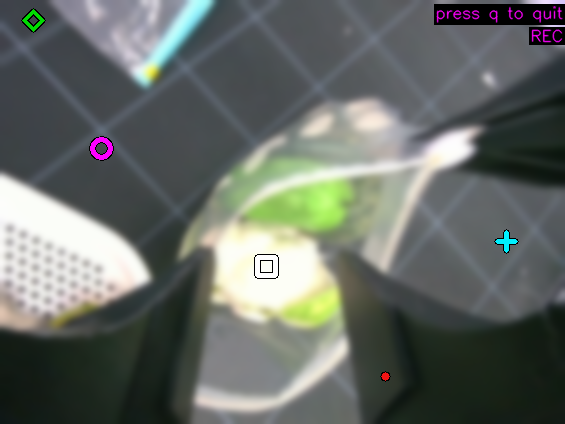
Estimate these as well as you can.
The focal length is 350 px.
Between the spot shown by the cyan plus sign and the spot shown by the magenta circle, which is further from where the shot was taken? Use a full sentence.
Of the spot shown by the magenta circle and the spot shown by the cyan plus sign, the one farther from the camera is the spot shown by the cyan plus sign.
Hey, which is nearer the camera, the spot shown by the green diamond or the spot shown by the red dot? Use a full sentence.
Of the spot shown by the red dot and the spot shown by the green diamond, the one nearer the lens is the spot shown by the red dot.
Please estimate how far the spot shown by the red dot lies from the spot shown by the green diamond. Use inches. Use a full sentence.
The direct distance between the spot shown by the red dot and the spot shown by the green diamond works out to 17.1 in.
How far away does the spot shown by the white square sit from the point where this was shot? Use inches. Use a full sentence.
Looking through the camera, the spot shown by the white square is about 9.9 in away.
